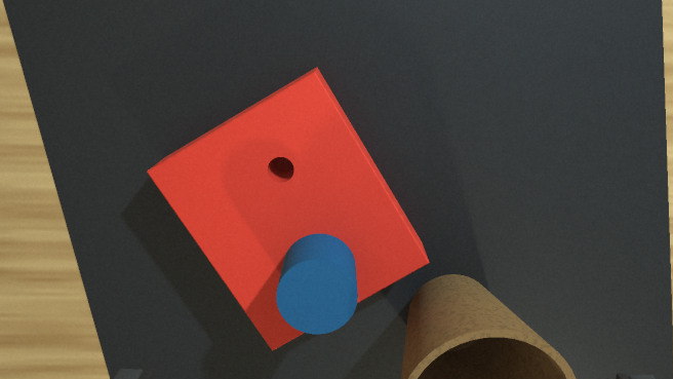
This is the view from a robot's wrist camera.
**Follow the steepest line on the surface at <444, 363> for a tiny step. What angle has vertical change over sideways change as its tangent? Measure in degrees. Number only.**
80

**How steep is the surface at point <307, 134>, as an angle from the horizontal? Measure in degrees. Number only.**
0

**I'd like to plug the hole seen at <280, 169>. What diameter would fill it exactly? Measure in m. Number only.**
0.010

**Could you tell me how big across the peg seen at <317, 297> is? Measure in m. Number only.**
0.028

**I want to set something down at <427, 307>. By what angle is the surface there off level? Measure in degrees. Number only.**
80

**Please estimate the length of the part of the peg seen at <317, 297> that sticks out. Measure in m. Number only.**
0.025

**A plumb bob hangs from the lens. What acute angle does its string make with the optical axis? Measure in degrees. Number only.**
16

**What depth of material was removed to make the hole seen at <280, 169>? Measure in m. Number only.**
0.016

